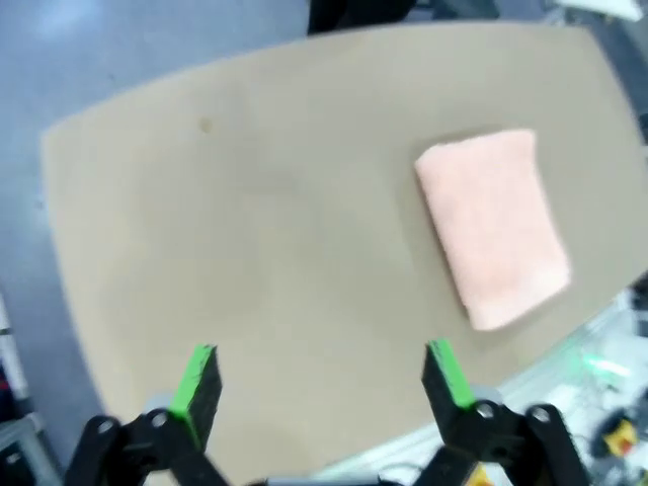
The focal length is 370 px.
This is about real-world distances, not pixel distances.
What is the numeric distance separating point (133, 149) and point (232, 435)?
416 millimetres

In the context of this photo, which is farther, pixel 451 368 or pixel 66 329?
pixel 66 329

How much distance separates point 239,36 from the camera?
4.586 feet

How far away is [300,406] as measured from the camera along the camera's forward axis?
0.46m

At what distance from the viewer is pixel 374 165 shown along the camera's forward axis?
0.51m

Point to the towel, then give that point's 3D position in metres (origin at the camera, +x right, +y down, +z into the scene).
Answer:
(497, 222), at (0.237, -0.036, 0.462)

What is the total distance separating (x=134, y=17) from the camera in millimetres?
1331

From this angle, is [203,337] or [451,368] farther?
[203,337]

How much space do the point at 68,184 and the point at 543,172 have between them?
0.76 m

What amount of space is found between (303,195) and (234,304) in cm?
16.8

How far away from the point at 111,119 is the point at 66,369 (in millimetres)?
1242

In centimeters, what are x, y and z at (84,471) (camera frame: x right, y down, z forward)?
(-6.5, 6.0, 7.1)

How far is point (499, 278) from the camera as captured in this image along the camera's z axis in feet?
1.49

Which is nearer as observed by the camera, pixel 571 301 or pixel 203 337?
pixel 203 337

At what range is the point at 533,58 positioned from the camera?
586 millimetres

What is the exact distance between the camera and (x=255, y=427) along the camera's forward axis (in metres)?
0.45

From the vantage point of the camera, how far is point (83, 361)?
1200mm

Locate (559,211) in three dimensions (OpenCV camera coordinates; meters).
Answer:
(0.420, -0.067, 0.559)
